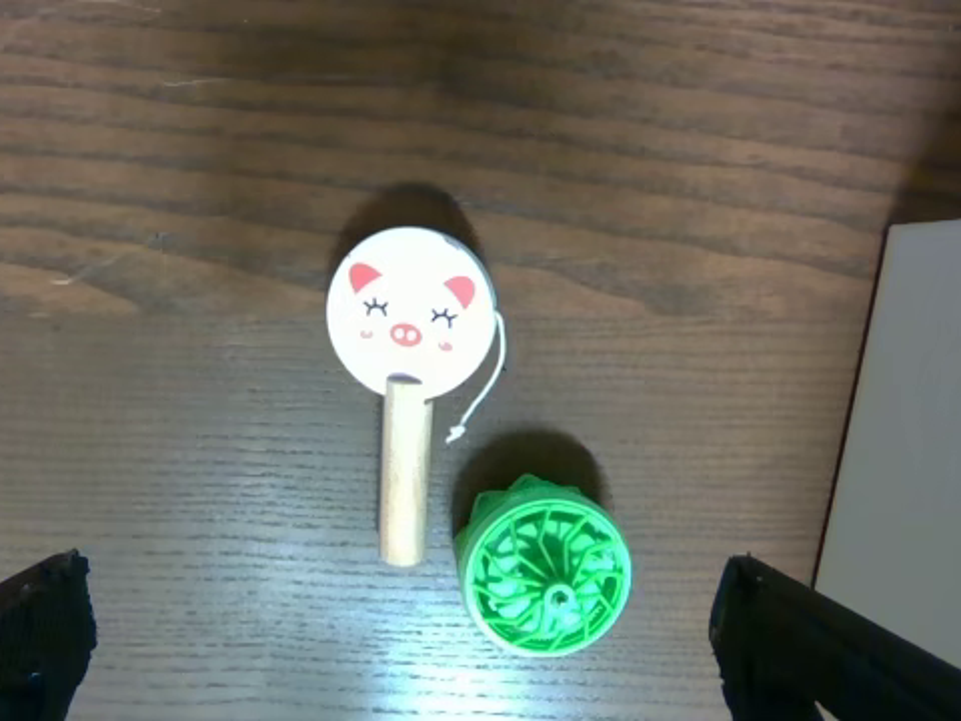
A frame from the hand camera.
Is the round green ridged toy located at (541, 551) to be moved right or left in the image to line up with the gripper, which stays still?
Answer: Left
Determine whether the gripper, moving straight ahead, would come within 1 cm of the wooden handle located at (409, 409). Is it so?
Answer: No
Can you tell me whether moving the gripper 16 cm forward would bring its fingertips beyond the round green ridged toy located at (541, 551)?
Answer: Yes
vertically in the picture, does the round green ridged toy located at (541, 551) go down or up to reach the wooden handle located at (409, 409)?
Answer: Up
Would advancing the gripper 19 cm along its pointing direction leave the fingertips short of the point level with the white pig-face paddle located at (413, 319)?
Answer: No
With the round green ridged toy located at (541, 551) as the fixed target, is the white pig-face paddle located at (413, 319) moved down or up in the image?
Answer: Down
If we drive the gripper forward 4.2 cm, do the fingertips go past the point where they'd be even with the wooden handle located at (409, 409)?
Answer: No
